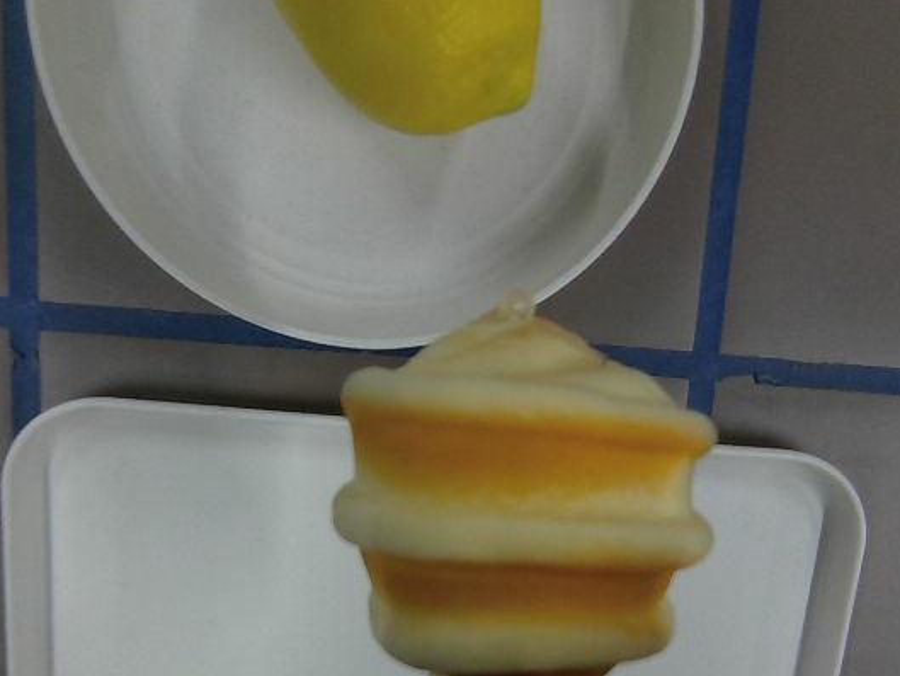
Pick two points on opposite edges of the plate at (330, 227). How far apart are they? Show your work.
True span ≈ 17.4 cm
Opposite edges: (80, 171), (659, 171)
Span in the image = 659 - 80 = 579 px
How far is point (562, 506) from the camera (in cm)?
13.3
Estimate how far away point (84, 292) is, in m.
0.270
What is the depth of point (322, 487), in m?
0.287
